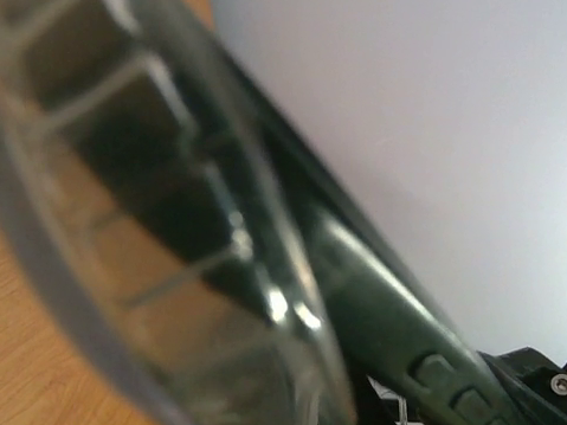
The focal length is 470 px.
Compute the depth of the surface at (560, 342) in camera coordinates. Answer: Around 71.8 centimetres.
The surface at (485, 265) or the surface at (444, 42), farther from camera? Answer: The surface at (485, 265).
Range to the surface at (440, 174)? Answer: Around 65.9 centimetres.
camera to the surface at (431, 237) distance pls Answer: Around 70.1 centimetres.
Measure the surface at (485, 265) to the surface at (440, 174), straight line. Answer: Around 16.4 centimetres.
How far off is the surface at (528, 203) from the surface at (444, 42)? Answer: Around 25.5 centimetres.
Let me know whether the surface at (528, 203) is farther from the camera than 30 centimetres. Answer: Yes.
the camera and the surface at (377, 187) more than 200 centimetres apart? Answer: No.
